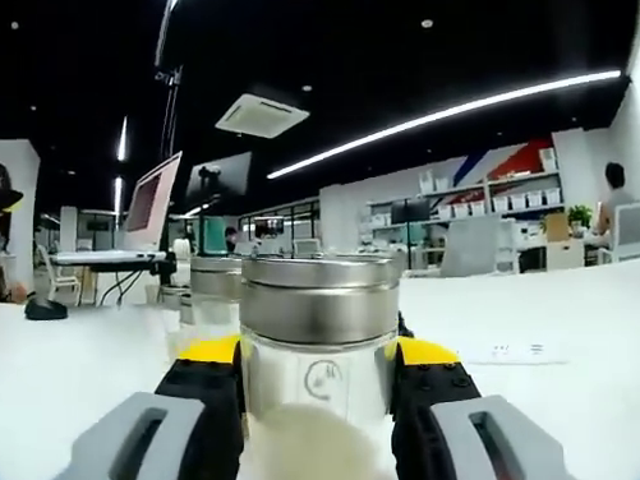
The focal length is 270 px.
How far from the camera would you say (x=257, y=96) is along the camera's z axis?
2.724m

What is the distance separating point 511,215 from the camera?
12.381ft

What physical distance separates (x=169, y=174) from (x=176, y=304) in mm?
456

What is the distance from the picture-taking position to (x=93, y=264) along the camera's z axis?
40.2 centimetres

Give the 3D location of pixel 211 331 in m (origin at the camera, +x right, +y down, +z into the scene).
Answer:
(-0.064, 0.055, 0.145)

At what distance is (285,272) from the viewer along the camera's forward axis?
77mm

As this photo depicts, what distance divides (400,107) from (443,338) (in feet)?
11.837

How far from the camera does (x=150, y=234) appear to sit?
1.822ft

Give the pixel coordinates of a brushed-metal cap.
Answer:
(320, 310)

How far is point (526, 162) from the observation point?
3.572 meters

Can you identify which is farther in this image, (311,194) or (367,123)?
(311,194)

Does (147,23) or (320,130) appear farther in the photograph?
(320,130)

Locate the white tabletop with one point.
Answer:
(578,373)

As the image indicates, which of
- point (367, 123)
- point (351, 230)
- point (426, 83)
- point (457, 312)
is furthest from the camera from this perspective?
point (351, 230)

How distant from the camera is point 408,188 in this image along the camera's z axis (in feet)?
16.912

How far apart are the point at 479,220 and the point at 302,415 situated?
1692 mm

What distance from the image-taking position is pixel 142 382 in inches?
7.54

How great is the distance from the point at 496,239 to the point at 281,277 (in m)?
1.624

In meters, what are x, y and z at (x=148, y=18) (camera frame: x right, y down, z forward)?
(-1.416, -1.760, 1.273)
